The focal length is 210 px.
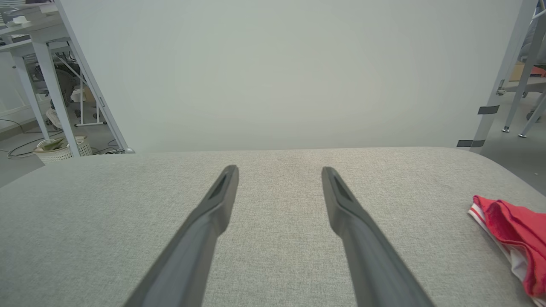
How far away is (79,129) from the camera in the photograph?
1.897 m

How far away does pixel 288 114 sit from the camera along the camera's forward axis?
626 millimetres

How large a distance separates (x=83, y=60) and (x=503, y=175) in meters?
1.146

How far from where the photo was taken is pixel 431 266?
20.2cm

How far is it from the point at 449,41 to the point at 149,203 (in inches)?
26.92

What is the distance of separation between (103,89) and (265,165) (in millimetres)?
727

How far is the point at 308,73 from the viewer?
55.5 cm

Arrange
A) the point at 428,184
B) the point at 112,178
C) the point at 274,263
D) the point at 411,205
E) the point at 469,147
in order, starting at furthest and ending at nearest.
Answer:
the point at 469,147 > the point at 112,178 > the point at 428,184 > the point at 411,205 > the point at 274,263

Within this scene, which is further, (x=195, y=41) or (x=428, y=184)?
(x=195, y=41)

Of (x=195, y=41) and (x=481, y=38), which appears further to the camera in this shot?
(x=195, y=41)

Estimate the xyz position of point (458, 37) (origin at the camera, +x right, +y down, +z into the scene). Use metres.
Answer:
(0.411, -0.254, 0.441)

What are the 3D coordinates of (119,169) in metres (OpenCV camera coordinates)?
(-0.328, 0.035, 0.443)

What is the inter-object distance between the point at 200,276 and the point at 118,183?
1.360ft

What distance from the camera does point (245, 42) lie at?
54.9 cm

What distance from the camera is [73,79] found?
1896 millimetres

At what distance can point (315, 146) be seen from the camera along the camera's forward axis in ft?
2.167

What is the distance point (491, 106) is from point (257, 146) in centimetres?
63.6

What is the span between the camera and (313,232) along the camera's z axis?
249 millimetres

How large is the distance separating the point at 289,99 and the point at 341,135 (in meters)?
0.187

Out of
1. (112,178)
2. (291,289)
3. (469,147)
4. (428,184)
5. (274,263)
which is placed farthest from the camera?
(469,147)

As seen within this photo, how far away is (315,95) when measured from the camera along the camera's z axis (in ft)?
1.899

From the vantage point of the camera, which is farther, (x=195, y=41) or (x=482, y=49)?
(x=195, y=41)

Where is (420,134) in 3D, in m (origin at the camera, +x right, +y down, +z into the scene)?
(0.408, -0.051, 0.567)
